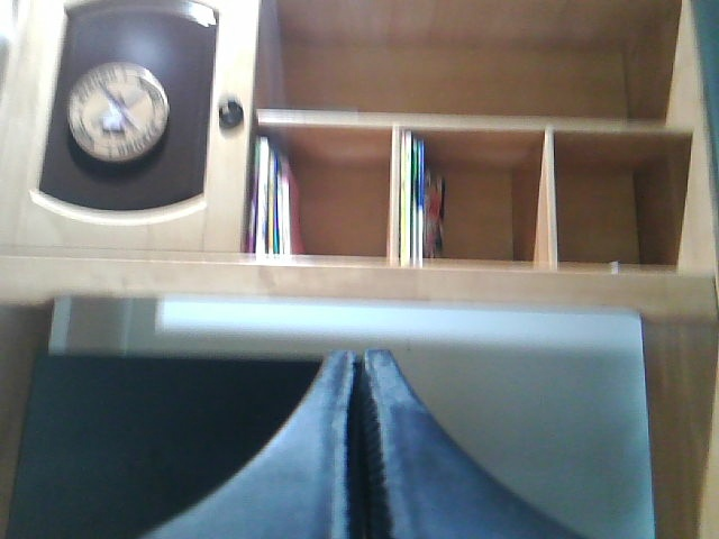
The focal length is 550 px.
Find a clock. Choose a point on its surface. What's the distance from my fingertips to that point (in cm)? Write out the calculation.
Where the fingertips would meet: at (356, 388), depth ≈ 12.0 cm
Clock: at (118, 109), depth ≈ 75.1 cm
Forward = object depth - fingertip depth = 75.1 - 12.0 = 63.1 cm
Right of the fingertips ≈ -31.8 cm
Down from the fingertips ≈ -21.9 cm
Straight-line distance = √(forward² + right² + down²) = √(63.1² + (-31.8)² + (-21.9)²) = 74.0 cm
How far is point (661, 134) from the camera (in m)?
0.76
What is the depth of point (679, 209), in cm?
73.0
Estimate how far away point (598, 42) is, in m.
0.97
